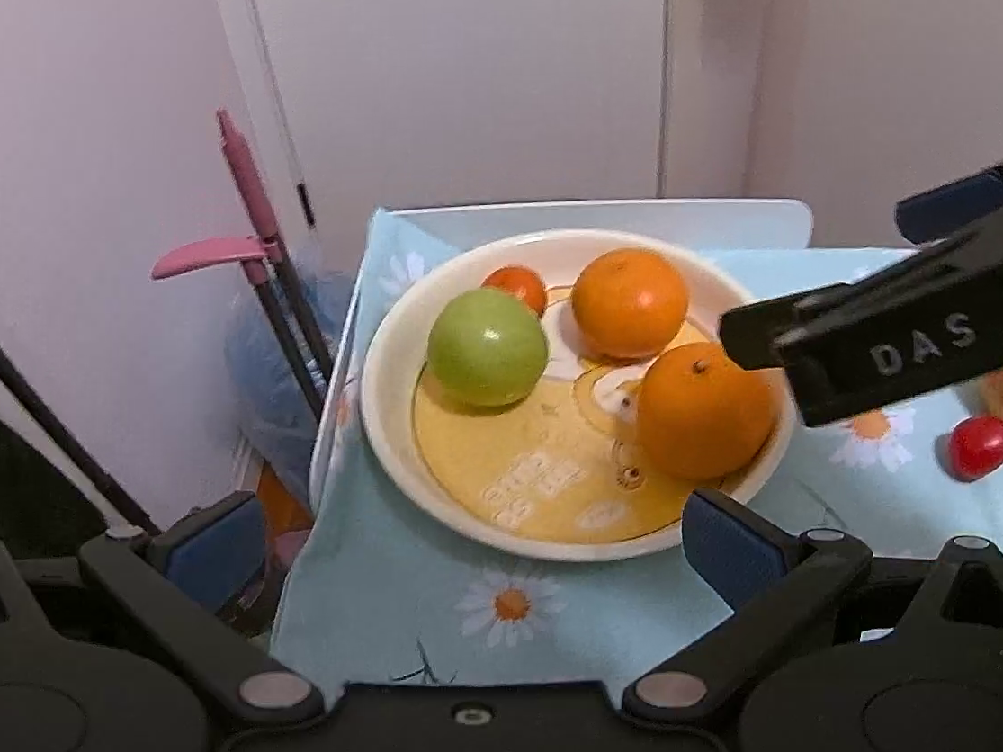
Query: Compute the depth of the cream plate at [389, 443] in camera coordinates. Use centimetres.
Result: 29.0 cm.
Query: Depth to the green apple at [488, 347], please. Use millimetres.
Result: 301 mm.
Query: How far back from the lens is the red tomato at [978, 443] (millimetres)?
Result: 259 mm.
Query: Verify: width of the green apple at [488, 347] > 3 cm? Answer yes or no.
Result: Yes.
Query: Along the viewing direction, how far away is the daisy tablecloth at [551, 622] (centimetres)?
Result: 25.7 cm.
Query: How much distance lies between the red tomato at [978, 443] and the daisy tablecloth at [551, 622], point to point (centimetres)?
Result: 22.6 cm.
